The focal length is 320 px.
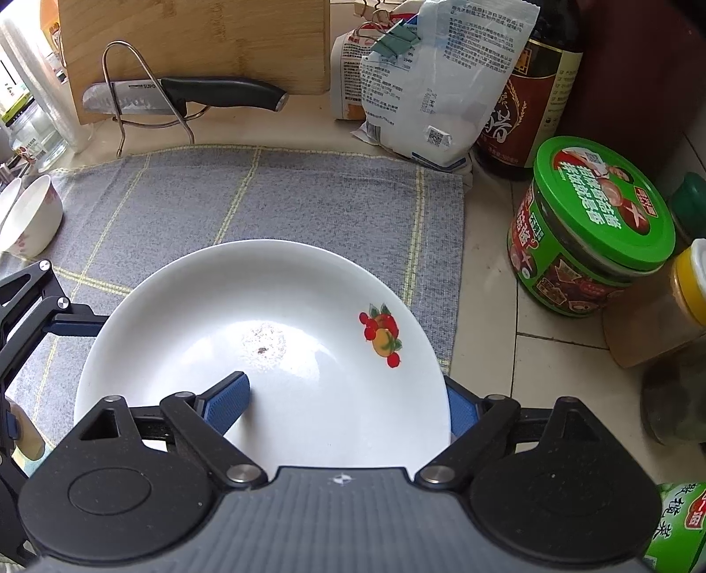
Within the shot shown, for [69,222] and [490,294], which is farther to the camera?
[69,222]

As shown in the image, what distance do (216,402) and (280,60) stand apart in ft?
0.83

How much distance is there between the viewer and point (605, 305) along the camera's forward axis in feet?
0.54

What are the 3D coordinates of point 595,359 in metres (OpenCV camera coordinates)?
(0.173, 0.038, 0.172)

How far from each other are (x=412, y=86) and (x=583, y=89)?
0.412 ft

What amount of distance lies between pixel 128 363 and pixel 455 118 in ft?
0.82

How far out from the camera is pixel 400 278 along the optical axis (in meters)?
0.21

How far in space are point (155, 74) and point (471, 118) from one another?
28.9cm

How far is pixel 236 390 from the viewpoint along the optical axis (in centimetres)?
12.6

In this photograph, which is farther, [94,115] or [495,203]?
[94,115]

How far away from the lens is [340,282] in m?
0.15

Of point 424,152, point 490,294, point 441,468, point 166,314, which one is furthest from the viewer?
point 424,152

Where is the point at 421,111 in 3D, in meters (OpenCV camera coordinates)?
(0.057, -0.138, 0.202)

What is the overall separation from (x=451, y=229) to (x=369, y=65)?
14.0cm

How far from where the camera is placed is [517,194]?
229mm

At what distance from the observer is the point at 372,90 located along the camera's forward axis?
215 mm

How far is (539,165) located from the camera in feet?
0.47

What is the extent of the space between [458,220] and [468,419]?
0.518 ft

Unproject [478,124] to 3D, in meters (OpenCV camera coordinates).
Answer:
(0.094, -0.123, 0.187)

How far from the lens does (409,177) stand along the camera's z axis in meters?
0.23

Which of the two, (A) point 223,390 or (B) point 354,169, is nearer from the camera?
(A) point 223,390

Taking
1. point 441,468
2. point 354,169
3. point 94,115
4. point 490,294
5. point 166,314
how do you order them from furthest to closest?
point 94,115, point 354,169, point 490,294, point 166,314, point 441,468

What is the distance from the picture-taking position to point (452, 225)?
217 millimetres
